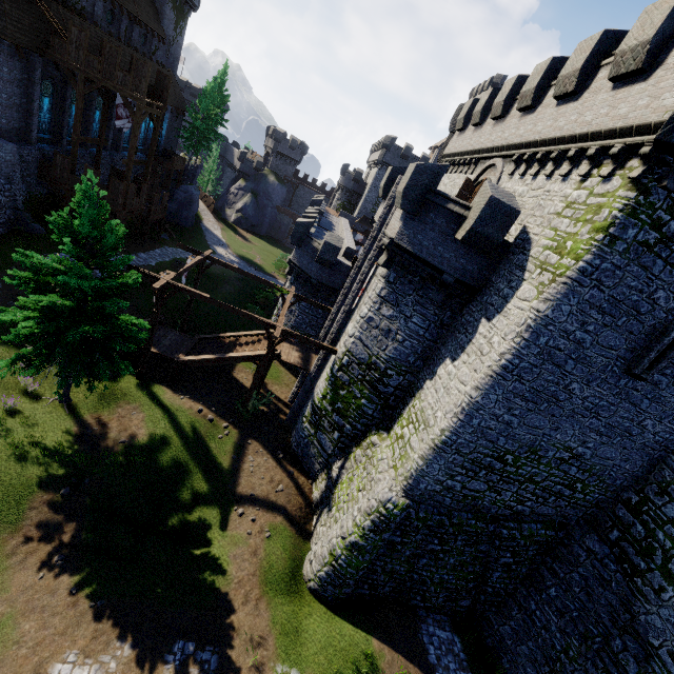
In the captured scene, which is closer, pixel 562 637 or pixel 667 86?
pixel 667 86

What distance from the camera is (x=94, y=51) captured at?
27.4m

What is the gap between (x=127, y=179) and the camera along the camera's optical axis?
83.8 feet

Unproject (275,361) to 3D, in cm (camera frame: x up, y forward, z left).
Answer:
(-217, 2950, 539)

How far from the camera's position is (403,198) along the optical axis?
46.0 ft

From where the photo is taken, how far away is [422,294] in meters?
14.9

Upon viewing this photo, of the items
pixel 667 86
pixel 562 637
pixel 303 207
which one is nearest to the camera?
pixel 667 86

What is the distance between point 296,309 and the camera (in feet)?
92.0

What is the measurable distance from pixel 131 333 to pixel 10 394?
24.4 ft

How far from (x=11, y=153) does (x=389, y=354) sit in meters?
28.0

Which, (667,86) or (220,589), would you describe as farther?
(220,589)

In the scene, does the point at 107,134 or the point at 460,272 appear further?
the point at 107,134

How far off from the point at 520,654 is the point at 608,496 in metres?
7.49

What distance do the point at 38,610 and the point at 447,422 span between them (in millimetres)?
14973

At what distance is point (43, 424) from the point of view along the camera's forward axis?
50.8 feet

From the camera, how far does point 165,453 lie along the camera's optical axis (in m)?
16.6

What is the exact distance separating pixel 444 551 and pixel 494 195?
1445 centimetres

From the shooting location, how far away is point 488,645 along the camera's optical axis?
14969 millimetres

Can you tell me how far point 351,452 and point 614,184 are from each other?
15221 mm

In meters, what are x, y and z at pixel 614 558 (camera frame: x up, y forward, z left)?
(-8.65, 13.15, -10.83)

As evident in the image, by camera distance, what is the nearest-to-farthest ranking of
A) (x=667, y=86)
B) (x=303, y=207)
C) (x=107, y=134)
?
(x=667, y=86) → (x=107, y=134) → (x=303, y=207)

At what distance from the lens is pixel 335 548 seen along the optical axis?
14.1 meters

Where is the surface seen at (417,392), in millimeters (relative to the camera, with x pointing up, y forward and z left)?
(-2557, 15586, -3726)
